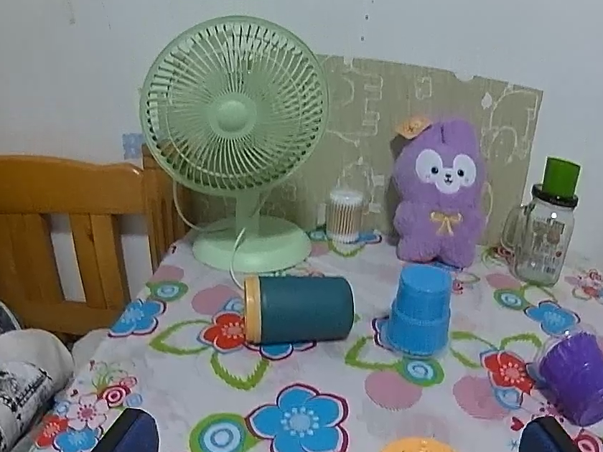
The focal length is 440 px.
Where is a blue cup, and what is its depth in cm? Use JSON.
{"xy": [420, 311], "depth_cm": 42.6}
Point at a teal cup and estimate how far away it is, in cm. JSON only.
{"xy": [300, 308], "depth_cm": 43.6}
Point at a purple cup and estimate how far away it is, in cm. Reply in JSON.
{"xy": [580, 386], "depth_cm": 35.5}
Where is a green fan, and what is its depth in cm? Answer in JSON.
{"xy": [235, 138], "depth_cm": 46.1}
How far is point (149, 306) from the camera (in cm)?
49.2
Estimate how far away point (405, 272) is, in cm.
44.0
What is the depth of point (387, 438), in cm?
35.0
